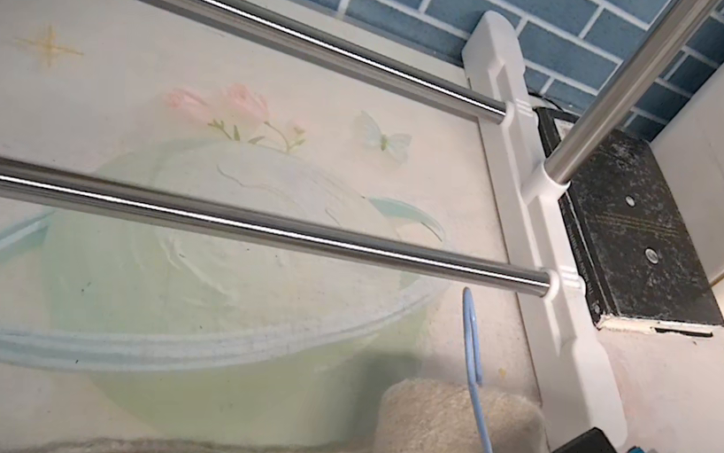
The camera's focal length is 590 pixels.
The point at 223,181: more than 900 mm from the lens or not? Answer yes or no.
no

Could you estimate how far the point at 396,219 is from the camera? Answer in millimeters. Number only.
426

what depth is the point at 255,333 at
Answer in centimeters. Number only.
34.0

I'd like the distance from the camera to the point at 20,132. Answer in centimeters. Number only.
36.6

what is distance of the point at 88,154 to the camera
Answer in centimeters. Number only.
37.2

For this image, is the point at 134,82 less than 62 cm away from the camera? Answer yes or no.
yes

